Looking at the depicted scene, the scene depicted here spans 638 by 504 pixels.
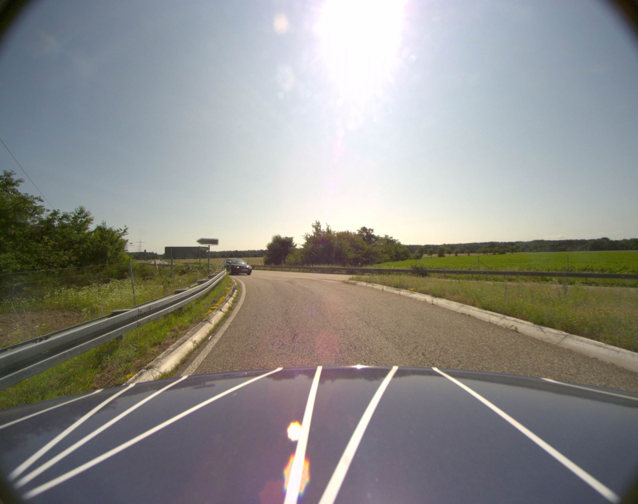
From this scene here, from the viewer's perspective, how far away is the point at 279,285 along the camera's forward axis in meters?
11.9

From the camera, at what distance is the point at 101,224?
17.1 metres

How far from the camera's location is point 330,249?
123 ft

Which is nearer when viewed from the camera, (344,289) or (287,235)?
(344,289)

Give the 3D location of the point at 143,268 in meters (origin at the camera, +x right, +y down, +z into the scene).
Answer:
(-13.14, 1.07, 16.69)

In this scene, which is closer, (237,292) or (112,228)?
(237,292)

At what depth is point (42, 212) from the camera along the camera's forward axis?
492 inches

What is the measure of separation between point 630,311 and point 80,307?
59.5 feet

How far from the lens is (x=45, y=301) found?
428 inches

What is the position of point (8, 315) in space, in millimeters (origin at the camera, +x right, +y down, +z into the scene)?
(-13773, 2685, 9891)

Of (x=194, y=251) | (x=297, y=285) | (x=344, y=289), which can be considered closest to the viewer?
(x=344, y=289)

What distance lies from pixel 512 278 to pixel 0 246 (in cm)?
3224

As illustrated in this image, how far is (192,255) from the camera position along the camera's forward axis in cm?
1562

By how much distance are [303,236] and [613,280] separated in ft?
120

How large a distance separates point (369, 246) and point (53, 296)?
125ft

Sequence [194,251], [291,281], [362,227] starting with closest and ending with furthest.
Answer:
[291,281], [194,251], [362,227]

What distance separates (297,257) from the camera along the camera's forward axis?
41.1m

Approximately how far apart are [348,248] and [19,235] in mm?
34423

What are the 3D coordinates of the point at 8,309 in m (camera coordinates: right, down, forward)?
(-14.21, 2.51, 10.22)

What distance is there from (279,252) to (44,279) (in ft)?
117

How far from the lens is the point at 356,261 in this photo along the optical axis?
3899 cm

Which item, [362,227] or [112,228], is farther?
[362,227]

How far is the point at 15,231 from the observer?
12.3 m
